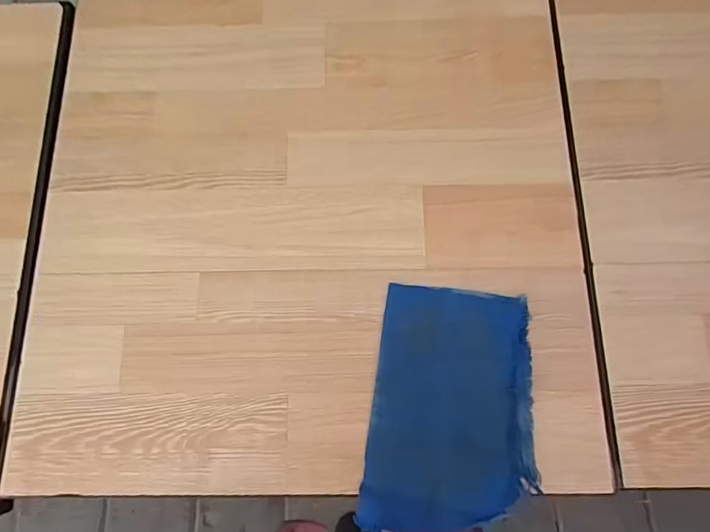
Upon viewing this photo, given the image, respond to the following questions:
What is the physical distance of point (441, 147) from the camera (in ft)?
1.91

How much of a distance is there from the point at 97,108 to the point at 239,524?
997 millimetres

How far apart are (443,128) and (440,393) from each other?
309 millimetres

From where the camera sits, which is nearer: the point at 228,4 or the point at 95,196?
the point at 95,196

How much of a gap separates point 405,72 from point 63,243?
1.458ft

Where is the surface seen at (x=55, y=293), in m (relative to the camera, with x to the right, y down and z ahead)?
(-0.326, 0.030, 0.529)

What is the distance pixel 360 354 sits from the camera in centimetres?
50.9

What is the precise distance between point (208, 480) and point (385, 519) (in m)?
0.17

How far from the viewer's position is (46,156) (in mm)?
567

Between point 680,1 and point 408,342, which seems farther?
point 680,1

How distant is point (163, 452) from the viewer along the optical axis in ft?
1.59

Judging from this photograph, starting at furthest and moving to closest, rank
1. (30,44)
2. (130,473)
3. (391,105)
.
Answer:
(30,44)
(391,105)
(130,473)

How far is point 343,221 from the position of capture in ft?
1.79

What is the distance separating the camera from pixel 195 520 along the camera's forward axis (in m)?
1.16

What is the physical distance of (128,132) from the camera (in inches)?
22.44

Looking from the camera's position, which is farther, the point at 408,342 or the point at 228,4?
the point at 228,4

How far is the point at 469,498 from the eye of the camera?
1.527 ft

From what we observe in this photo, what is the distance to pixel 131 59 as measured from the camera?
59.2 cm

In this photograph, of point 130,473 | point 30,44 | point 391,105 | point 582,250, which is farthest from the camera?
point 30,44

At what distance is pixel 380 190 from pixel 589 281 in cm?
24.7

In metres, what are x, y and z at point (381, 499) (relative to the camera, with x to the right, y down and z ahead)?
(0.025, 0.222, 0.467)

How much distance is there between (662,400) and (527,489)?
6.48 inches

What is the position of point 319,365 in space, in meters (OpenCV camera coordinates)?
(-0.037, 0.104, 0.510)
